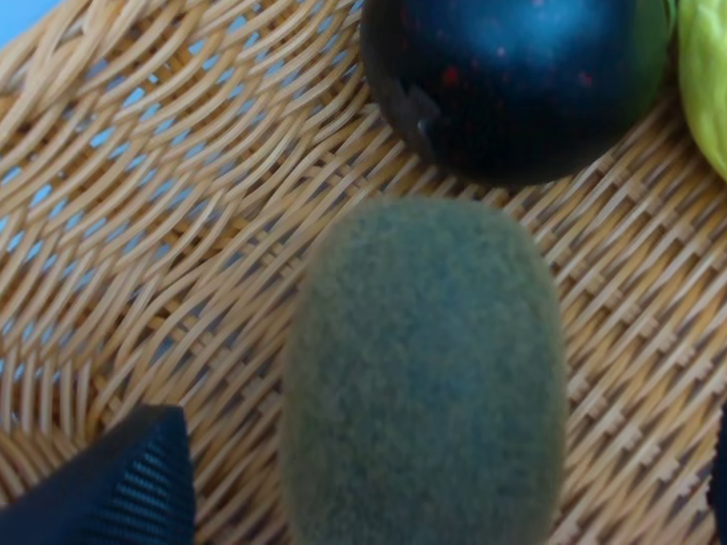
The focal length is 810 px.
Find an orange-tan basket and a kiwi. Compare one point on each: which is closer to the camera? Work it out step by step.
Orange-tan basket: pixel (157, 213), depth ≈ 17.3 cm
Kiwi: pixel (421, 372), depth ≈ 13.3 cm
Compare the depths: 13.3 < 17.3
Closer to the camera: kiwi
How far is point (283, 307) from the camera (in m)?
0.185
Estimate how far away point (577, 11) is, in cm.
14.4
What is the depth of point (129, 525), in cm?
9.3
